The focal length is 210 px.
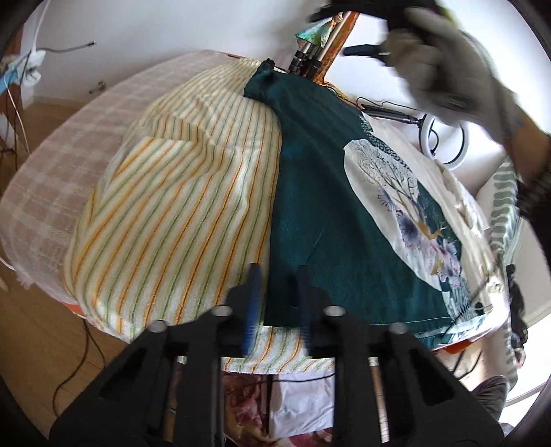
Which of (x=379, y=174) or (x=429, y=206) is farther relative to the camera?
(x=429, y=206)

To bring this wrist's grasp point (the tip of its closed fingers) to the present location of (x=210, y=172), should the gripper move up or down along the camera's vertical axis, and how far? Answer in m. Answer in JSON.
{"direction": "up", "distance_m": 0.069}

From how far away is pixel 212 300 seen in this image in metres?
0.11

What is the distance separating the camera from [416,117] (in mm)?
529

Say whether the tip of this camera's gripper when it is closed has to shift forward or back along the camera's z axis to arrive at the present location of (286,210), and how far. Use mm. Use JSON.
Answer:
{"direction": "forward", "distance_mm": 23}

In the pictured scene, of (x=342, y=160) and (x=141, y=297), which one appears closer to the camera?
(x=141, y=297)

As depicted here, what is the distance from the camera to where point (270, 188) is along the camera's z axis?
168mm

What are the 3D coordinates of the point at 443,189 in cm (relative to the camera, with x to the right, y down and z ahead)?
(42.7, -7.3, 41.1)

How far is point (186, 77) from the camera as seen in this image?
243 millimetres

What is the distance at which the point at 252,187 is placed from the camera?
159 millimetres

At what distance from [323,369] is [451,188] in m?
0.60

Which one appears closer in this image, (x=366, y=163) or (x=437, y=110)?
(x=437, y=110)

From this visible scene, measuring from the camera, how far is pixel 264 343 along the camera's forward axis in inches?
4.08

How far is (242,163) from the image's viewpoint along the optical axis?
0.17m

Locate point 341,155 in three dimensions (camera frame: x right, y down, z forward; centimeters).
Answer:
(8.0, -7.6, 24.0)

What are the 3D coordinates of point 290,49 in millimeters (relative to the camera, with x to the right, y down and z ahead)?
(41, -460, 439)

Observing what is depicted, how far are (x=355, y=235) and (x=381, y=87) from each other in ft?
1.91

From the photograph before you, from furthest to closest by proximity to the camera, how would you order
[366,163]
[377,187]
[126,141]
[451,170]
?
1. [451,170]
2. [366,163]
3. [377,187]
4. [126,141]

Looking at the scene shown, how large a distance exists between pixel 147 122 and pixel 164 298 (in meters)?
0.16

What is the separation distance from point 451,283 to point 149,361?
1.030 ft

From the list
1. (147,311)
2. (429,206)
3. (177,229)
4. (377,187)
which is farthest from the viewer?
(429,206)

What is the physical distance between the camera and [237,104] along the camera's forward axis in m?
0.23

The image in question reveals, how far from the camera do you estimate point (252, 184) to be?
0.529ft

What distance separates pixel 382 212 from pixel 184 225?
190 mm

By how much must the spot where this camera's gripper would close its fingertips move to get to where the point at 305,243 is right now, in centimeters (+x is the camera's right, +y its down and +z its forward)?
(2.1, -1.8, 1.4)

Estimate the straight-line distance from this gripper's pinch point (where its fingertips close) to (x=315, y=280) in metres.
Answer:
0.03

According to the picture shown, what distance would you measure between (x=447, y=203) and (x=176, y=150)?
0.54 m
